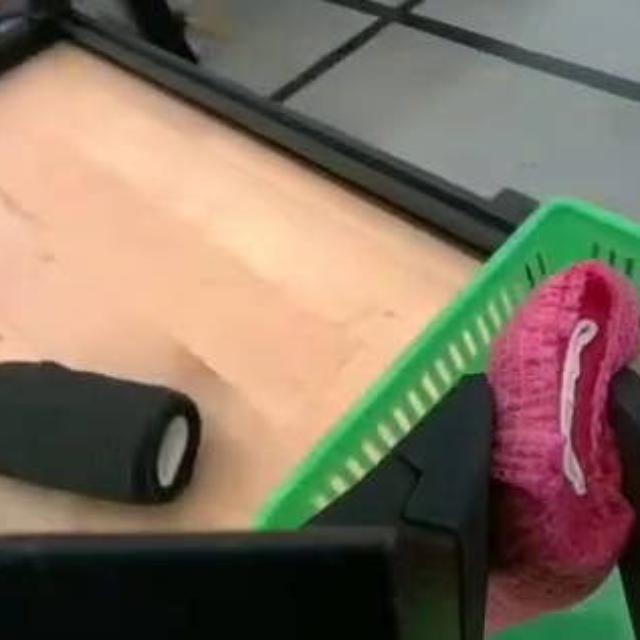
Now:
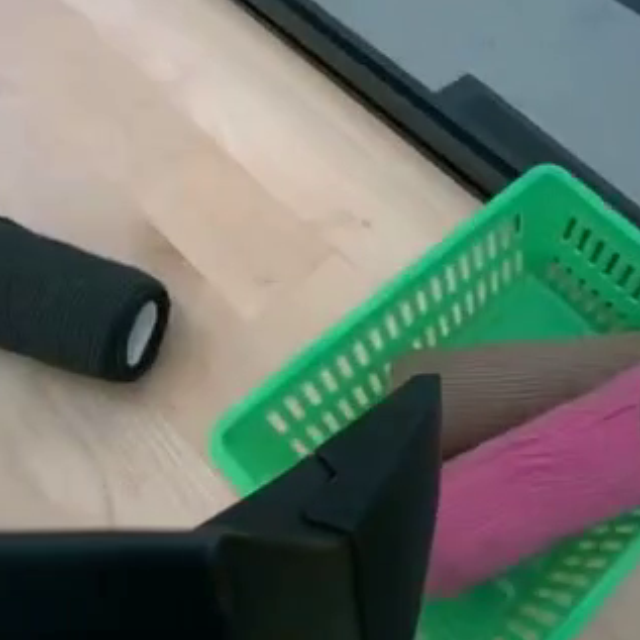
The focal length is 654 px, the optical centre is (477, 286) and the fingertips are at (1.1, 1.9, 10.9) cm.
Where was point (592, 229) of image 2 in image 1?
[617, 248]
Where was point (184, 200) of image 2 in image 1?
[217, 323]
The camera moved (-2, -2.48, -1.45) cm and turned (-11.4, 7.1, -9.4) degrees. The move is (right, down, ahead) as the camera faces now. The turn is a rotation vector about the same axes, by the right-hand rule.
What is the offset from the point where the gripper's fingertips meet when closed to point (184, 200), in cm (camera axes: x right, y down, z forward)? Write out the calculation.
In image 1: (217, 323)
Lens distortion: small
With the camera's turn undone = (217, 323) rotated by (11.4, -7.1, 9.4) degrees = (121, 137)
Shift in x = 121 - 184 = -63 px
Pixels from centre = 121 - 477 = -356 px
Depth = (focal length × move right - pixels from centre × move ahead) / shift = (654 × (-2) - (-356) × (-1.45)) / (-63) = (-1308 - 516.2) / (-63) = -1824.2 / (-63) = 29.0 cm
Right of the camera = (x - centre x) × depth / focal length = (184 - 477) × 29.0 / 654 = -13.0 cm
Down from the camera = (y - centre y) × depth / focal length = (200 - 286) × 29.0 / 654 = -3.8 cm
Offset = (right, down, depth) - fingertips = (-13.0, -3.8, 29.0) - (1.1, 1.9, 10.9) = (-14.1, -5.7, 18.1) cm
Between the fingers? no
